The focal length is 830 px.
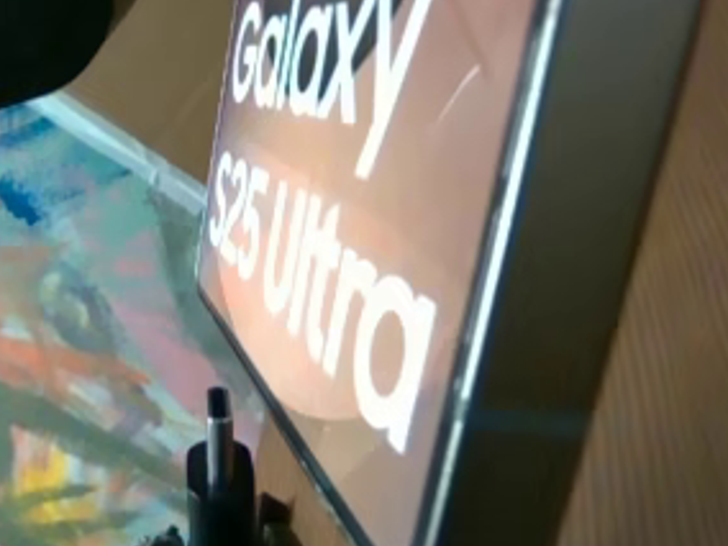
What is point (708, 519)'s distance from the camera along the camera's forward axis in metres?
0.31

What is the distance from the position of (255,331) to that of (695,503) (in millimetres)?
271

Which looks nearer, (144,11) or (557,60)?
(557,60)

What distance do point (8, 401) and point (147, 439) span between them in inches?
7.94

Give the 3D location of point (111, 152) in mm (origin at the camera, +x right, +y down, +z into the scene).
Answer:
(-259, -124, 825)

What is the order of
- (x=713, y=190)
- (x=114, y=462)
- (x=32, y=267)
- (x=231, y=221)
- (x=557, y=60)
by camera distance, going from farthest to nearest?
(x=114, y=462) > (x=32, y=267) > (x=713, y=190) > (x=231, y=221) > (x=557, y=60)

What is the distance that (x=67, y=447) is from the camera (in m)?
1.13

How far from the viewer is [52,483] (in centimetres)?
118.3

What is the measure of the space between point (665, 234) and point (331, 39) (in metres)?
0.37

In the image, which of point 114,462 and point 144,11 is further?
point 114,462

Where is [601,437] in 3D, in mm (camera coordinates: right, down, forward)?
(97, 70, 375)

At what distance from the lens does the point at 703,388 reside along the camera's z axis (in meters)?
0.35

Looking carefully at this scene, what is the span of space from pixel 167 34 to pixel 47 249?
319mm

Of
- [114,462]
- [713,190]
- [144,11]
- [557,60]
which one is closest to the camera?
[557,60]

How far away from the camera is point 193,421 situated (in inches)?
42.43

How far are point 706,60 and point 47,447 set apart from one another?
3.209ft

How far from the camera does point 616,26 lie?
0.04 metres

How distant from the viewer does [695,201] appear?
1.377 ft

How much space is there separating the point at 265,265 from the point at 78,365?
3.332 feet

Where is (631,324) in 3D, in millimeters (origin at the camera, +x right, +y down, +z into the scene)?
(117, 23, 404)

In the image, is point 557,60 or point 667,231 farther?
point 667,231

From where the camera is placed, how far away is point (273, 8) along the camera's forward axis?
0.10 metres

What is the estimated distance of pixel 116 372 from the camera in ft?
3.38
